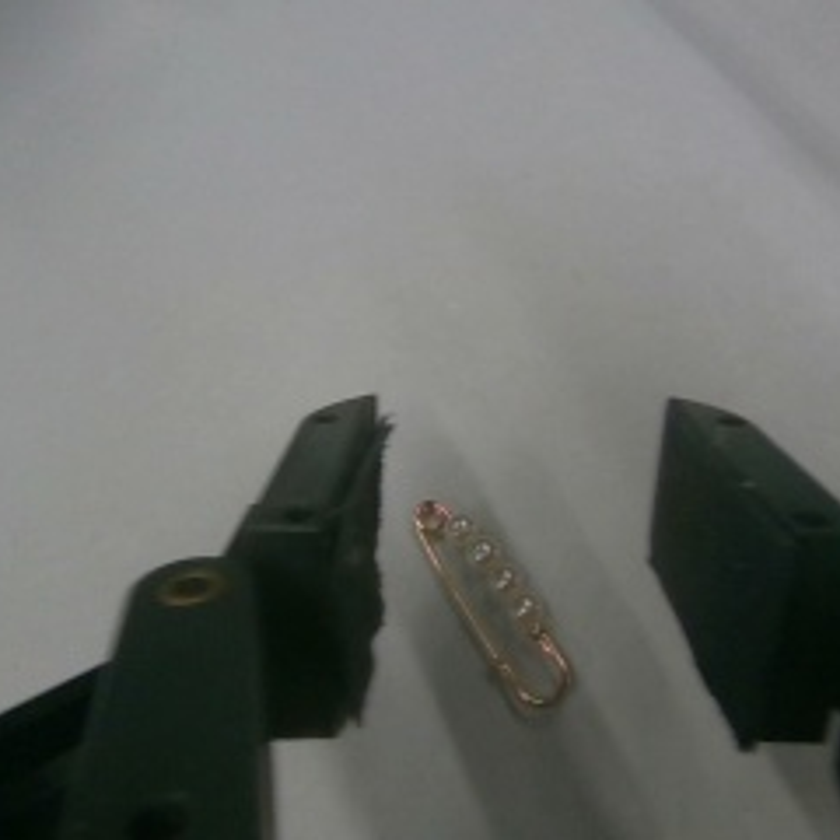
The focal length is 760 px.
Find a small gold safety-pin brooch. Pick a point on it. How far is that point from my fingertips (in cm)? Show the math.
Where the fingertips would meet: at (503, 464), depth: about 11.2 cm
Small gold safety-pin brooch: at (491, 607), depth: about 12.5 cm
Ahead = object depth - fingertip depth = 12.5 - 11.2 = 1.3 cm
Right of the fingertips: about -0.1 cm
Down from the fingertips: about 2.4 cm
Straight-line distance = sqrt(ahead^2 + right^2 + down^2) = sqrt(1.3^2 + (-0.1)^2 + 2.4^2) = 2.7 cm
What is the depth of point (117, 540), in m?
0.135
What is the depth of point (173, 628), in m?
0.064
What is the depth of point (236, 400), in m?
0.146
